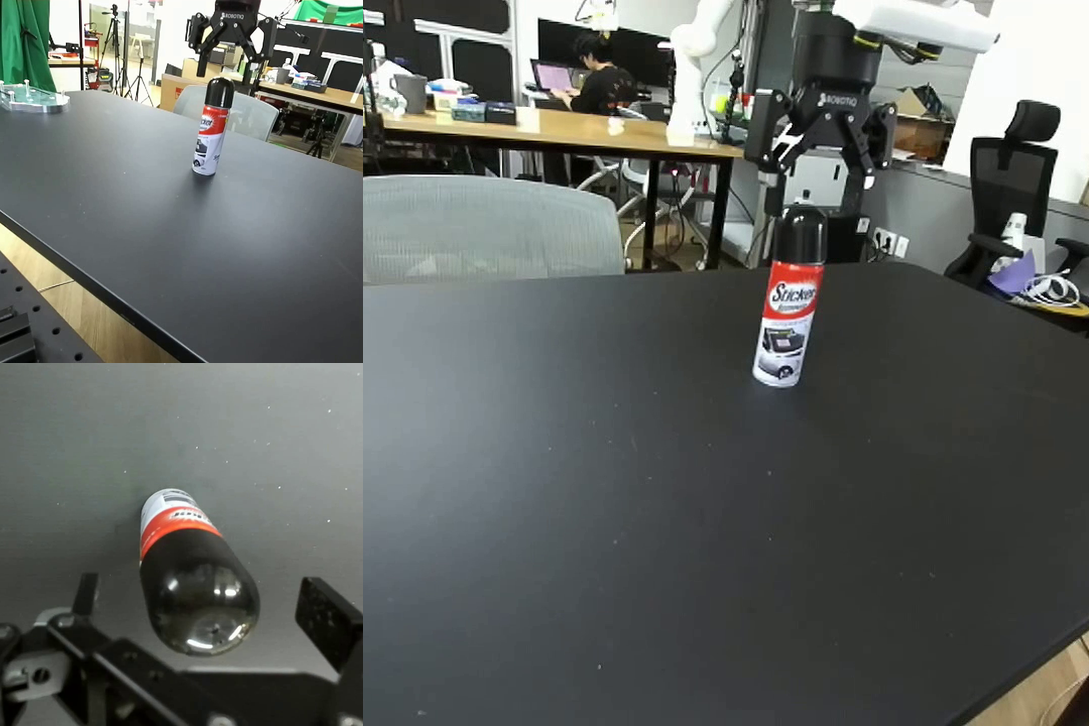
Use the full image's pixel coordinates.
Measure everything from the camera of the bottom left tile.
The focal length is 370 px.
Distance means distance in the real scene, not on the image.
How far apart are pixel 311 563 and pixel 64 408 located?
0.876 ft

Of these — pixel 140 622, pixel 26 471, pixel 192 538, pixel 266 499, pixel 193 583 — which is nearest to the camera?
pixel 193 583

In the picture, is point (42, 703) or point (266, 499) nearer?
point (266, 499)

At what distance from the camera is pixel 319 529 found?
14.23 inches

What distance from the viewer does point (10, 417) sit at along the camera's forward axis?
30.0 centimetres

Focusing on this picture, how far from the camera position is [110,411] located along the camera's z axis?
30.9cm

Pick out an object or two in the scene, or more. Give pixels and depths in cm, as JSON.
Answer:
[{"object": "cap", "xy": [200, 590], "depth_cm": 16.1}]

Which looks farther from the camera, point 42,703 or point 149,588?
point 42,703

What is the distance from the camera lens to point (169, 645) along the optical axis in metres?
0.172

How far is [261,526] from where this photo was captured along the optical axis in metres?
0.355

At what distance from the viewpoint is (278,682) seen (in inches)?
3.83

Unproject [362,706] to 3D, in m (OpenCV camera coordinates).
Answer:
(0.036, 0.033, 0.080)

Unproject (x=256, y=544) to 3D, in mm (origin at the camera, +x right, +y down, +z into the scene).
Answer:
(69, 0, 360)

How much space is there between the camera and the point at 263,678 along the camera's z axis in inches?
3.87

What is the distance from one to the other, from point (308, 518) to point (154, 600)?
0.230 meters

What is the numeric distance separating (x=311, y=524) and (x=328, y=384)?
11.9cm

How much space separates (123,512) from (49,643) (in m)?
0.238

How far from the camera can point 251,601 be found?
0.169 meters
